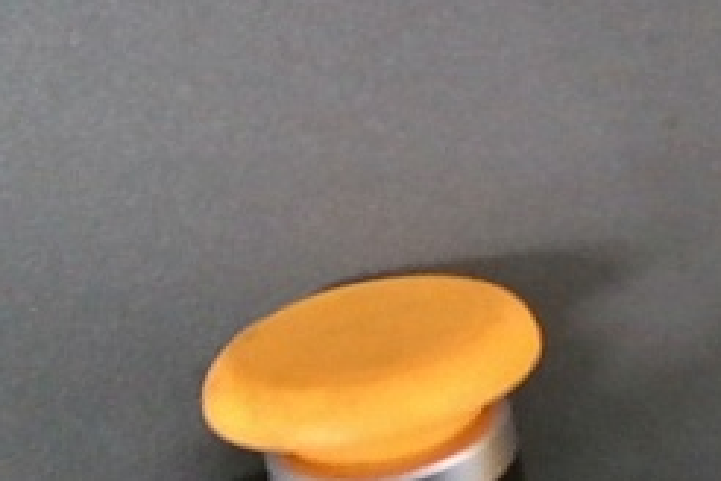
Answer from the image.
(1) Depth to the yellow button at x=367, y=376, please. Give it in cm. A rough figure will do. Just the number.
Solution: 12
(2) How wide does the hand have to open to take the yellow button at x=367, y=376, in cm? A rough figure will do. Just the number.
Solution: 4
